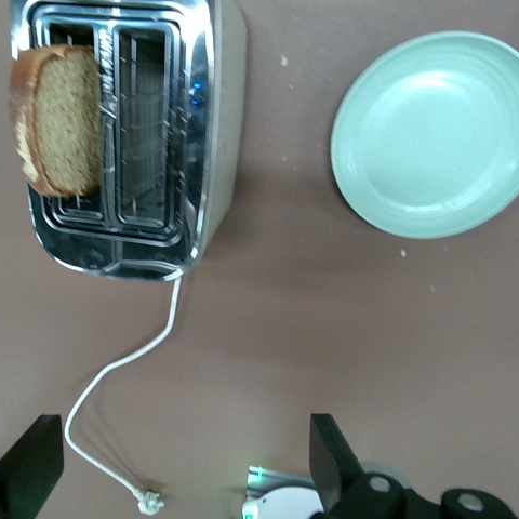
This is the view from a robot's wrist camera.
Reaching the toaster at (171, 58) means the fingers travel 19 mm to the left, 191 mm up and 139 mm forward.
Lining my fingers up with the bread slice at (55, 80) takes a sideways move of 98 mm to the left.
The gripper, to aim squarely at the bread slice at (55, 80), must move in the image up.
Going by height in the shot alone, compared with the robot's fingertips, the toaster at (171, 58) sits higher.
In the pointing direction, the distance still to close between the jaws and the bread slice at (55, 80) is 134 mm.
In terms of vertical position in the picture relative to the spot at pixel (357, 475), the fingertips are further up.
